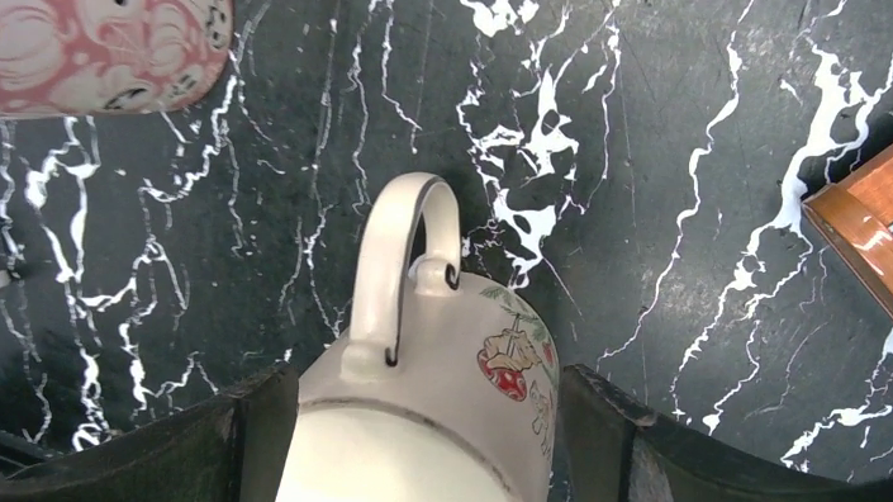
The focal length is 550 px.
Shove the pink ceramic mug near column 18, row 57 away from the pale beige curved handle near column 418, row 195: does it go right or left in this picture?
Left
Would pulling the pink ceramic mug near column 18, row 57 to the right bring it closer to the centre of the photo?
Yes
Treating the image as a 2D array with row 0 at the bottom, is the pale beige curved handle near column 418, row 195 in a lower-numbered row than the pink ceramic mug near column 18, row 57?
Yes
